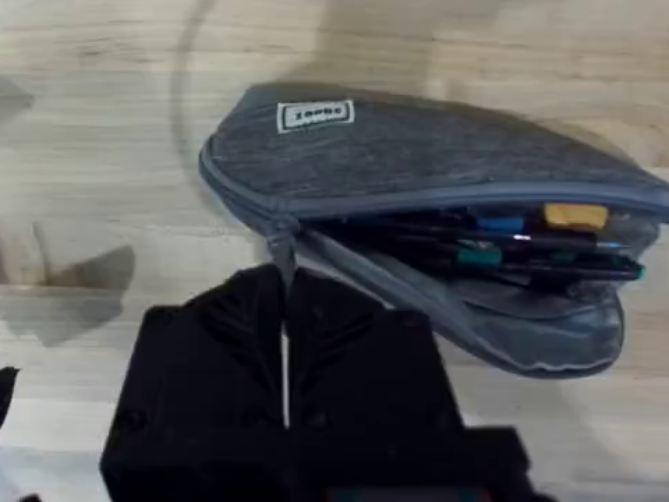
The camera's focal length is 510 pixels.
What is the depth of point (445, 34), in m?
0.270
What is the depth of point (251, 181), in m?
0.230
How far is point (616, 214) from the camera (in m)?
0.262
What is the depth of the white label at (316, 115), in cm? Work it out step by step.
Real size ≈ 3.6 cm
Edges: (277, 118), (352, 114)
Size in the image = √((352 - 277)² + (118 - 114)²) = 75 px
Distance = focal length × real size / size in the image = 510 × 3.6 / 75 = 24.5 cm
